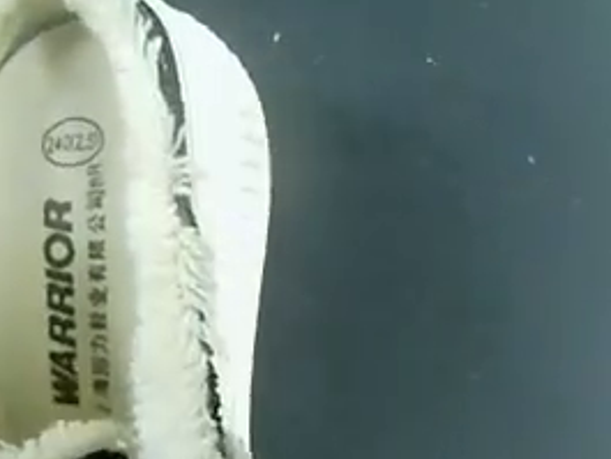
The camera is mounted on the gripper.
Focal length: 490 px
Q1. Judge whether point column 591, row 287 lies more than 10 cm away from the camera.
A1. yes

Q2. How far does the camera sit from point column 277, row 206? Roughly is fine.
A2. Approximately 16 cm.

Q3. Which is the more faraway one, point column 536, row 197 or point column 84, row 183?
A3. Point column 536, row 197 is further.

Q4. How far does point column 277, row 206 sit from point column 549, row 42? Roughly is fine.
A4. Looks like 12 cm.

